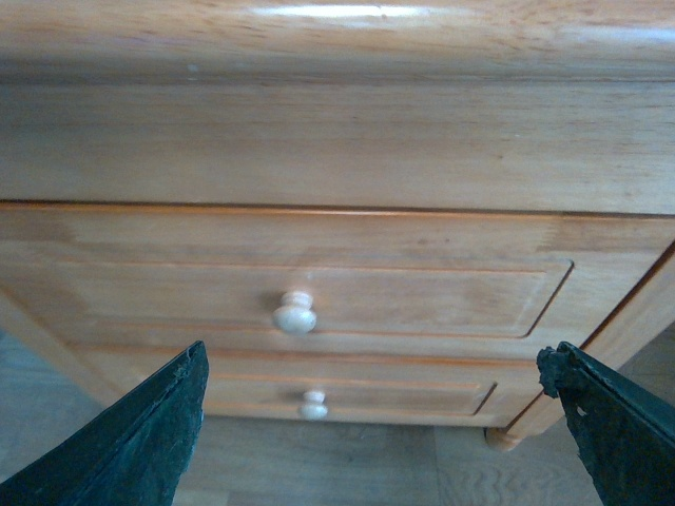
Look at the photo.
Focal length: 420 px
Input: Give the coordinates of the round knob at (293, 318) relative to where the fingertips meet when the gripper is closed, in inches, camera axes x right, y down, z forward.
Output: -1.3, 0.4, 5.1
